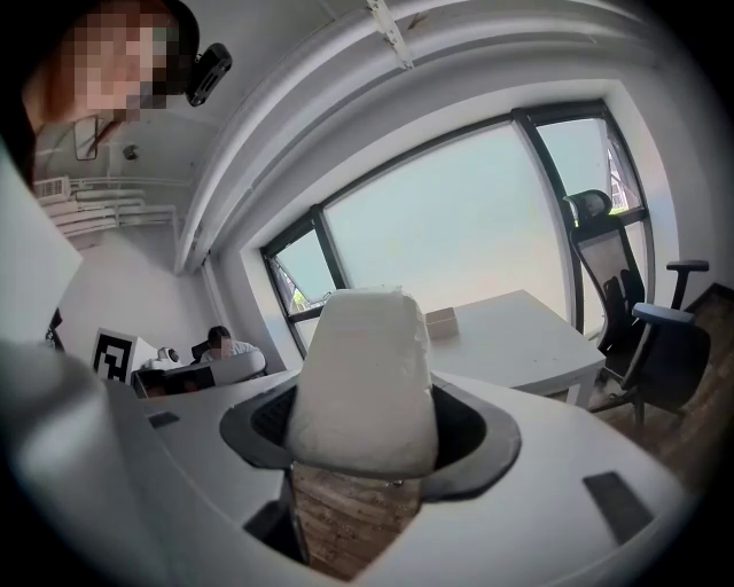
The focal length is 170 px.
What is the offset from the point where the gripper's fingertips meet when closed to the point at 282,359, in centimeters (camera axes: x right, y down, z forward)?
(-90.2, 68.7, 154.0)

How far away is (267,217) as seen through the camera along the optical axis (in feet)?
3.984

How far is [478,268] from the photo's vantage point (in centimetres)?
102.9

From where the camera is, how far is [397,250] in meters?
1.223

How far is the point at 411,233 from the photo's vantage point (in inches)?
45.38

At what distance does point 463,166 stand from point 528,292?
0.851 m

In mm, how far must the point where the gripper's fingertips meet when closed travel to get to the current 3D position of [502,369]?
416

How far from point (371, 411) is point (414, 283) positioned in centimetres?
121.7

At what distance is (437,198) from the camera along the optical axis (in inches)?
40.17

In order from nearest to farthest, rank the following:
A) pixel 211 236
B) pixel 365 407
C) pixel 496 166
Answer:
pixel 365 407, pixel 496 166, pixel 211 236

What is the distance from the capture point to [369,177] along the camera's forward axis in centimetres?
109.0

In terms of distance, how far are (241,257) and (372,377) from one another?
1.971 metres

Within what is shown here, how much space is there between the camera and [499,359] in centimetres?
36.8

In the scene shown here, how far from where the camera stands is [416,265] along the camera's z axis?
1193 millimetres

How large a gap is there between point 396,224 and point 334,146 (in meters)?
0.648

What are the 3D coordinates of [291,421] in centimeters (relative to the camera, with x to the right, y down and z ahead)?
(-3.8, 6.5, 6.9)

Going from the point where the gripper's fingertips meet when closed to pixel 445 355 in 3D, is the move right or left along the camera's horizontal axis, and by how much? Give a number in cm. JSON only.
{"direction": "right", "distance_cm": 24.2}

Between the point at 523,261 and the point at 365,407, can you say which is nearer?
the point at 365,407

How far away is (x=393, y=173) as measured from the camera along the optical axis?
42.69 inches

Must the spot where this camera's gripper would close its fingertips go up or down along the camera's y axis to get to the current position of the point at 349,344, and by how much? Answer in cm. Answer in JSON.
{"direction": "up", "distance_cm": 2.3}

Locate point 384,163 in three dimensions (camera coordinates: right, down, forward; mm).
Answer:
(105, -848, 1019)

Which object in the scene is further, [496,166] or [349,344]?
[496,166]

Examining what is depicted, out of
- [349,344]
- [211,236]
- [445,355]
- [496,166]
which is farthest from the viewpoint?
[211,236]

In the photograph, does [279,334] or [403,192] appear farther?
[279,334]

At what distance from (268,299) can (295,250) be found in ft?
1.950

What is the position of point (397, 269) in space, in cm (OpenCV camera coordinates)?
(20.8, -14.2, 126.1)
